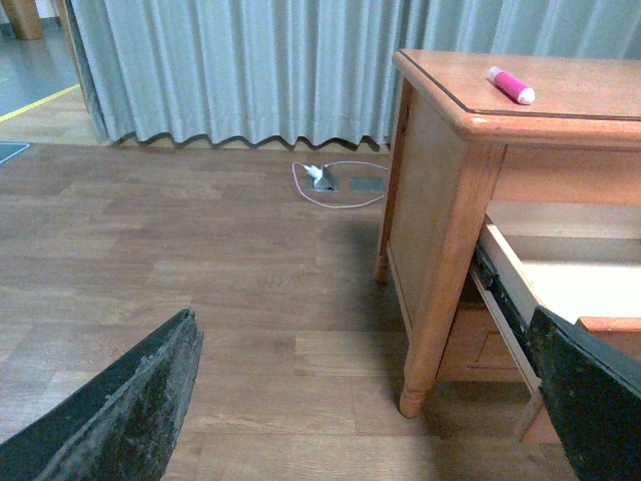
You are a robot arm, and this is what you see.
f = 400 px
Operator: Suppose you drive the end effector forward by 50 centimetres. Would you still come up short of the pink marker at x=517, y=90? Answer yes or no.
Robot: No
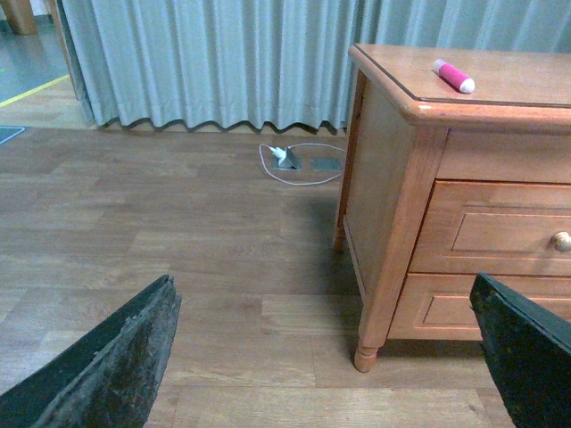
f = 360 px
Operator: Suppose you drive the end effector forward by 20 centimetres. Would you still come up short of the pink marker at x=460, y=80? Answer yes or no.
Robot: Yes
